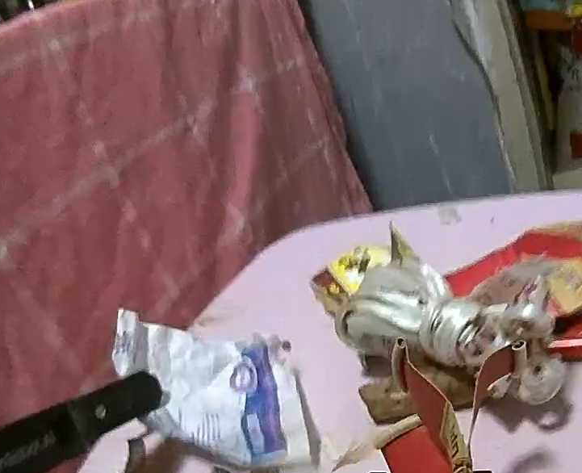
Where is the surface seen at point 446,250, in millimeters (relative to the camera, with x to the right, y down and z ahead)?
(90, 7, 279)

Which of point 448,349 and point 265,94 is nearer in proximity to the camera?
point 448,349

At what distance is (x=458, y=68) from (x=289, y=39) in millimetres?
243

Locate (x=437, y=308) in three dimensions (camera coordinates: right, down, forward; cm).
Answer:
(5.1, 2.5, 16.6)

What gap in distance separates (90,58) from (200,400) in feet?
0.910

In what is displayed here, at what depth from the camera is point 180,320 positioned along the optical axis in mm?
379

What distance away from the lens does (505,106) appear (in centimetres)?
65.5

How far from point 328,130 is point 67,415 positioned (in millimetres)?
548

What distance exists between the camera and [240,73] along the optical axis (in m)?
0.499

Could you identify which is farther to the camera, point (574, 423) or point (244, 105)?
point (244, 105)

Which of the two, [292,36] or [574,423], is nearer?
[574,423]

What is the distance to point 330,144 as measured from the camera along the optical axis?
63.5 centimetres

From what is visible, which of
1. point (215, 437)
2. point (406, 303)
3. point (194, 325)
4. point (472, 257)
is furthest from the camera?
point (194, 325)

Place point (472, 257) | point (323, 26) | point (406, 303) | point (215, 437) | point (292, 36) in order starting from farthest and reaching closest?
point (323, 26) → point (292, 36) → point (472, 257) → point (215, 437) → point (406, 303)

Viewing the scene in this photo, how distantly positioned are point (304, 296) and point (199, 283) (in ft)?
0.430

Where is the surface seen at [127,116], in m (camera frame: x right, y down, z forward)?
(-0.131, -0.098, 0.370)

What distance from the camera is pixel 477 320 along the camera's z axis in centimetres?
14.9

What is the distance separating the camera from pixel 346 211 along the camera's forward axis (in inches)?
25.03

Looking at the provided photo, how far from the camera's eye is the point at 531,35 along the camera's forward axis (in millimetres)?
1300

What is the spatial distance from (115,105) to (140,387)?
24.0 centimetres

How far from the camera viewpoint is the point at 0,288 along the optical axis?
0.866ft

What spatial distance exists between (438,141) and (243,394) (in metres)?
0.602

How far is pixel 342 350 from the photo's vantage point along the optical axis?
235 mm
